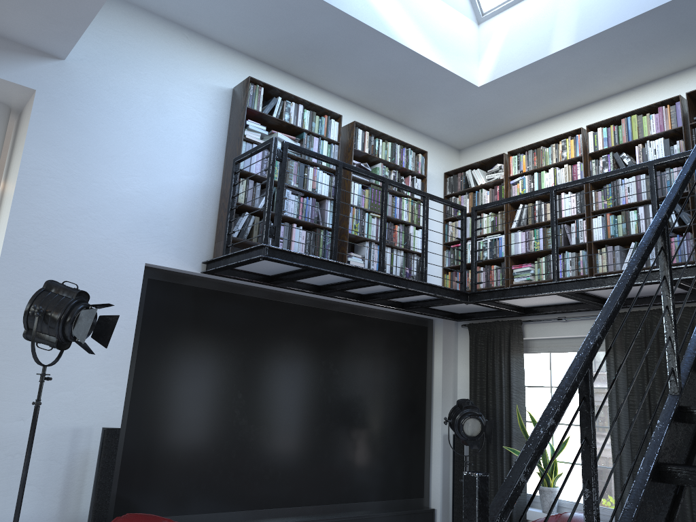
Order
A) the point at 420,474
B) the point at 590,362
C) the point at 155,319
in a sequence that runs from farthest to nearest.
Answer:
the point at 420,474 > the point at 155,319 > the point at 590,362

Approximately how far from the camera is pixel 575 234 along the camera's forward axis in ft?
18.4

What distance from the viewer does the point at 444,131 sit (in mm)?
6898

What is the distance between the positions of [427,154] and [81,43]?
352 centimetres

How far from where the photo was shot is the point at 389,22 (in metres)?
5.22

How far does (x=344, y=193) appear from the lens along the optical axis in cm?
580

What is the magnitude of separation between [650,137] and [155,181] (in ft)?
13.8

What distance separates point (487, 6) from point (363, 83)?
1.44 m

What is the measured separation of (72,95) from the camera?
4.51 metres

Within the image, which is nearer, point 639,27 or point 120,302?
point 120,302

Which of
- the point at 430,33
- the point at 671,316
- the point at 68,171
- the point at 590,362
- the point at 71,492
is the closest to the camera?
the point at 590,362

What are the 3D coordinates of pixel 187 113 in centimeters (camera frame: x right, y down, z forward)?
(-136, -105, 510)

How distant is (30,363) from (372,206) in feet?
10.6

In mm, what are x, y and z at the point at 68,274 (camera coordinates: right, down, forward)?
(-1988, 271, 4280)

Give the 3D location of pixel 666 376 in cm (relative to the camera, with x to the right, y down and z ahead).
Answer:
(259, 113, 490)

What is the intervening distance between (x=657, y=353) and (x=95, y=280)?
4475 mm

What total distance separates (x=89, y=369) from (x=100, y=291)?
1.83 feet

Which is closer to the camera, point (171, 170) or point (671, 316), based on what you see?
point (671, 316)

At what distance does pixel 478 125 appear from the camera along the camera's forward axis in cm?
670

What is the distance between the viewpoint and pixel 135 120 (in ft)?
15.7

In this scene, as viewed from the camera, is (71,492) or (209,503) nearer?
(71,492)

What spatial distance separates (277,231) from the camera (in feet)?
14.3

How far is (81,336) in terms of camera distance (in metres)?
3.44
